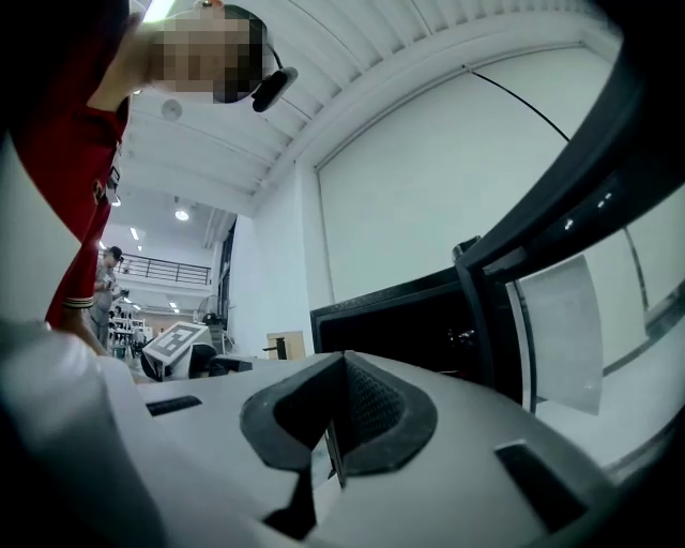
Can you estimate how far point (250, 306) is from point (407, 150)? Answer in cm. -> Around 212.9 centimeters.
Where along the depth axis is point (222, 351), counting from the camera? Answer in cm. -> I'd say 153.3 centimeters.
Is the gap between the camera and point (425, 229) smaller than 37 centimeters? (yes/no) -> No
